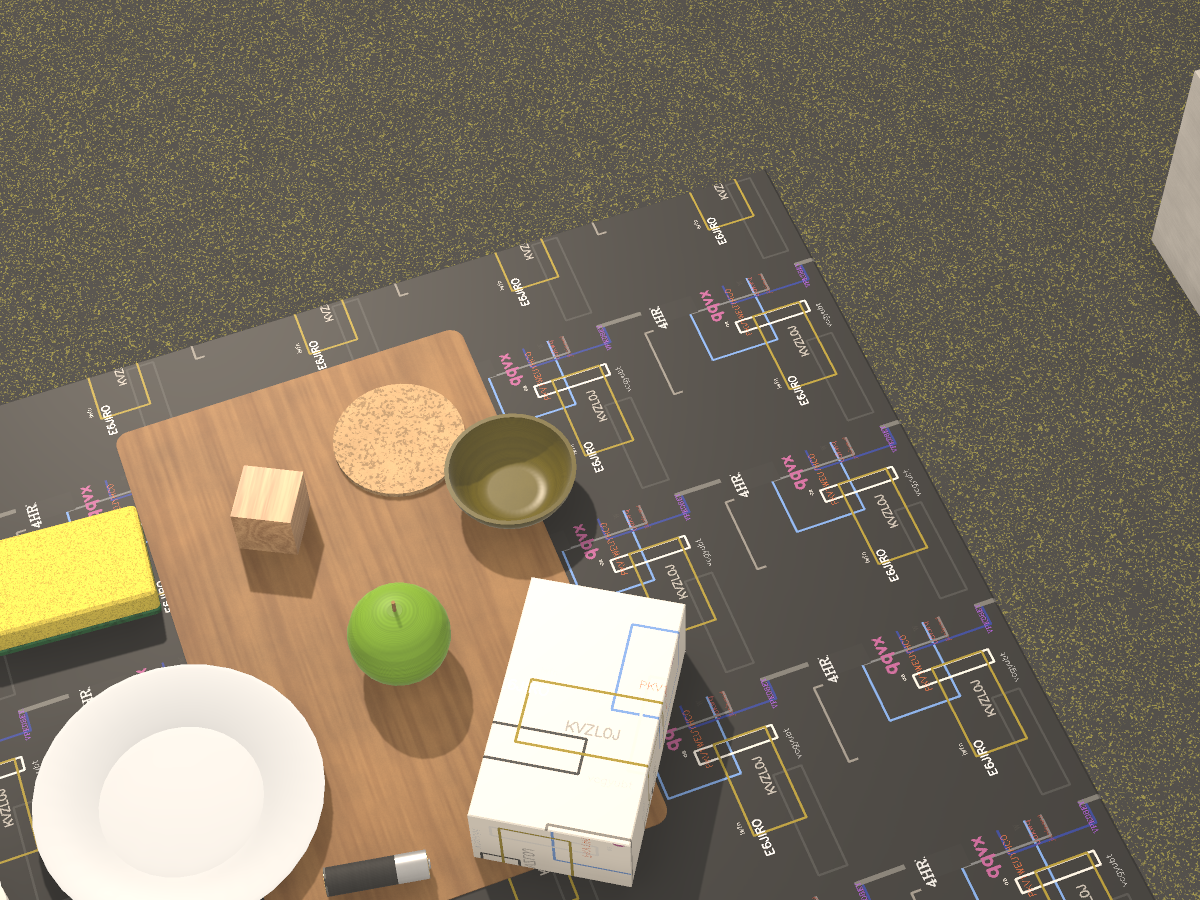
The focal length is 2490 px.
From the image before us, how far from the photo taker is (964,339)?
252.9 cm

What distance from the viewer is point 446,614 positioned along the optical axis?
1619mm

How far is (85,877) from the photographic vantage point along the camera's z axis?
1.55 meters

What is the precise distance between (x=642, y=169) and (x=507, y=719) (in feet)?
3.97

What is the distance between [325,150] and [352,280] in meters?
0.18

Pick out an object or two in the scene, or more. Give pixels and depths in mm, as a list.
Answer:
- coaster (396, 439): 1737 mm
- battery (376, 873): 1543 mm

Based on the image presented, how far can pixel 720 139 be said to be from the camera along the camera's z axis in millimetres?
2683

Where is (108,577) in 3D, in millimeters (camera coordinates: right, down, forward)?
(-326, 85, 1654)

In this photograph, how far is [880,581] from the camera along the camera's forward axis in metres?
1.67

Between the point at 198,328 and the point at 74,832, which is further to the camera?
the point at 198,328

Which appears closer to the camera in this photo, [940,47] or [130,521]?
[130,521]

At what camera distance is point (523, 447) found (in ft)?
5.65

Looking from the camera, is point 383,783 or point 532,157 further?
point 532,157

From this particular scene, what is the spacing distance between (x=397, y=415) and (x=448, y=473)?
81 mm

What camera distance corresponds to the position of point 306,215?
263.9 cm

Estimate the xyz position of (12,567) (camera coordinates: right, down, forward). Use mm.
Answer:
(-391, 78, 1661)

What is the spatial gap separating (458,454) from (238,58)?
118.5 cm

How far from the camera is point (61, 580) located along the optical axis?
165.4cm
